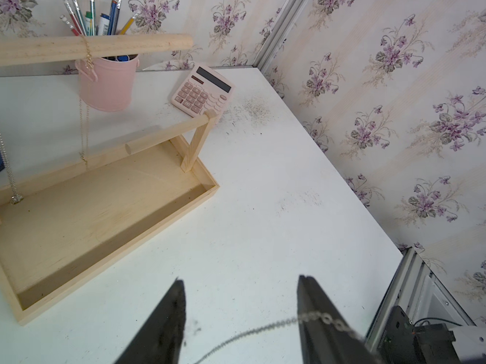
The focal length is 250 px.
which way to nudge the arm for the thinner dowel seen at <166, 134>, left or right Answer: To line up with the thinner dowel seen at <166, 134>, the gripper must shift left.
How far are the fingers' ends from the jewelry display stand seen at <91, 223>, in m? Round it. Answer: The straight-line distance between the gripper tips and the jewelry display stand seen at <91, 223> is 0.35 m.
What translation, sideways and vertical only, points the jaws at the round top bar seen at <52, 49>, in m? Round it. Answer: In the wrist camera view, aligning the jaws with the round top bar seen at <52, 49> takes a move of 0.16 m to the left and 0.07 m up.
